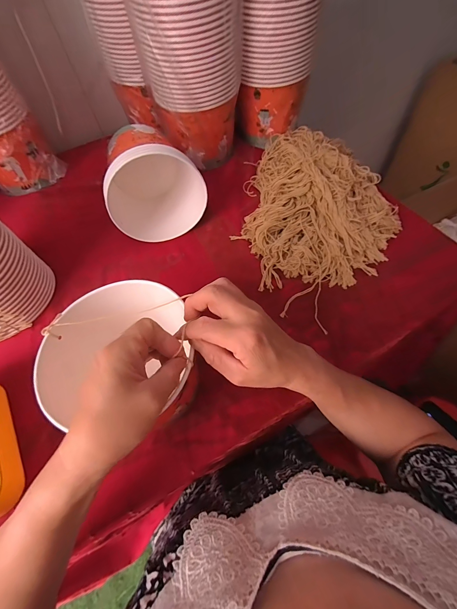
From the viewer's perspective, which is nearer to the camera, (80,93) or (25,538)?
(25,538)

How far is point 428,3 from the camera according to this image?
1.095 m

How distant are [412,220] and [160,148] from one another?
45.7 cm

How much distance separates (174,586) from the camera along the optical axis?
213 mm

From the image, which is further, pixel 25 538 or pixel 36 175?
pixel 36 175

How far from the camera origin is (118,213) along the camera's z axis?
54.6 cm

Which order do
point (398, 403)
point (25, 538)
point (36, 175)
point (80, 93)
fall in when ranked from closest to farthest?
point (25, 538) → point (398, 403) → point (36, 175) → point (80, 93)

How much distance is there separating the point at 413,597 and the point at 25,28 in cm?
95.9

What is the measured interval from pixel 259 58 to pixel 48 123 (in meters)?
0.495

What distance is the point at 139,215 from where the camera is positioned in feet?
1.848

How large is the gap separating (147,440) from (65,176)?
607mm

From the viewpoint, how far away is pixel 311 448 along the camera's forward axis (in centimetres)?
53.4

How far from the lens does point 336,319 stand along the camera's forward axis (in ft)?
1.405

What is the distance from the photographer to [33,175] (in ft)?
1.978

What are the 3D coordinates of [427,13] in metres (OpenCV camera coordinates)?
(0.801, -1.172, 1.106)

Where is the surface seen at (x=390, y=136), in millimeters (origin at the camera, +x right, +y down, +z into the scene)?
(848, -879, 1437)

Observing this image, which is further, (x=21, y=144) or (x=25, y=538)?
(x=21, y=144)

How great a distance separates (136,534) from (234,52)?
0.888 metres

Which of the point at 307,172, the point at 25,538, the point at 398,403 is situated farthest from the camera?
the point at 307,172

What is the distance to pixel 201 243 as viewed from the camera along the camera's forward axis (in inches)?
20.55

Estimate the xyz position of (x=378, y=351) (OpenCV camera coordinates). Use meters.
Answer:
(0.228, 0.071, 0.417)

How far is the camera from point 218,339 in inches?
9.89

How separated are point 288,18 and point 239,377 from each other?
1.948 ft
